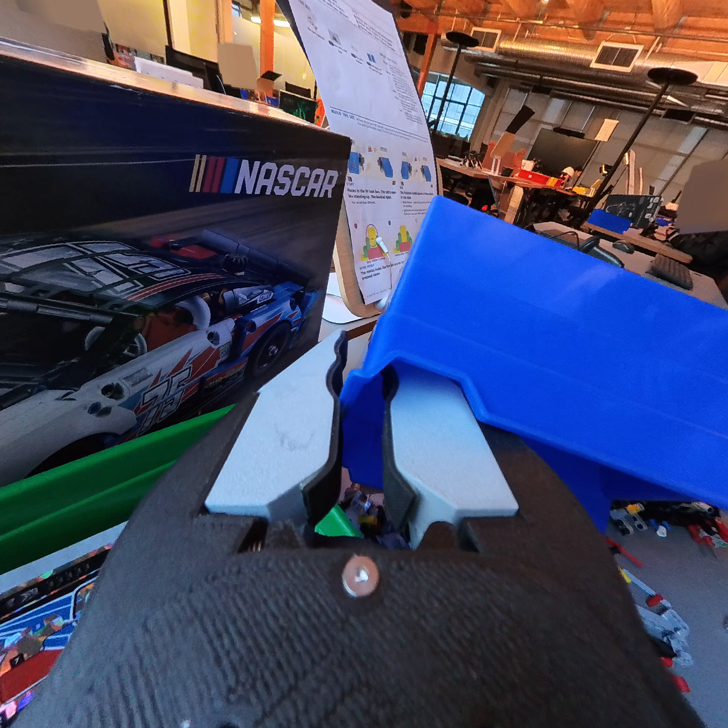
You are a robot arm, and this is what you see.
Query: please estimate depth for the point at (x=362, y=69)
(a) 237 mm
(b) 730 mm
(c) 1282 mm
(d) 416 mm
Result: d
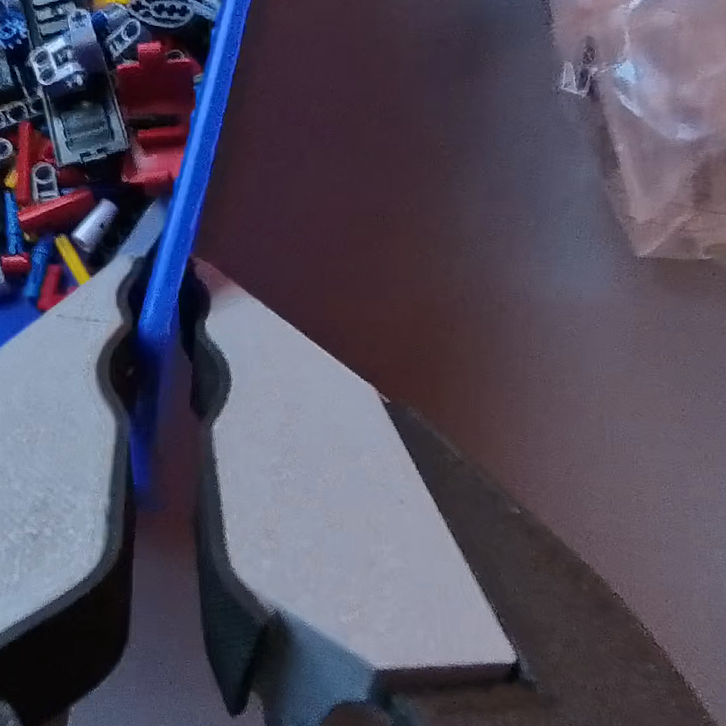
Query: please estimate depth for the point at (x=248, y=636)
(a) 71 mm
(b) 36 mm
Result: a
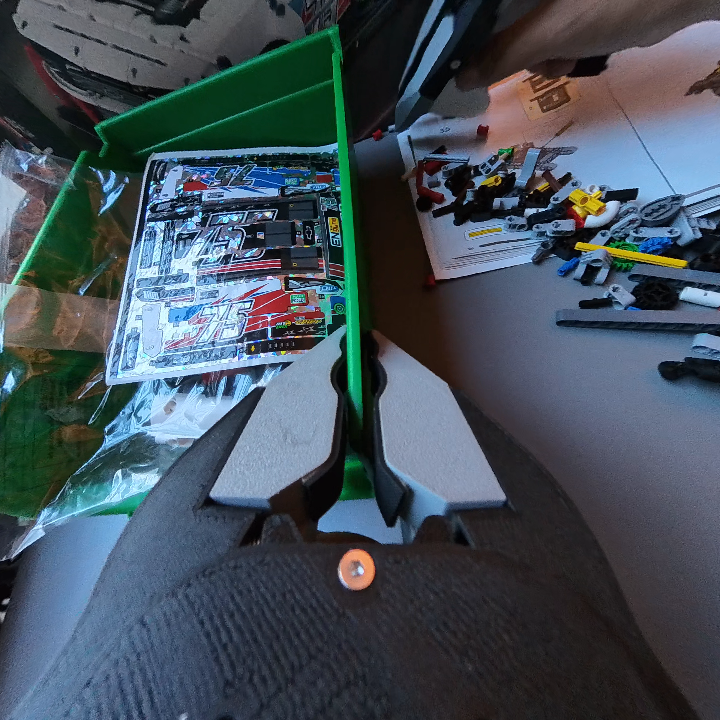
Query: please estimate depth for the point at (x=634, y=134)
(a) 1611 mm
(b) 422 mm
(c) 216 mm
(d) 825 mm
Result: c
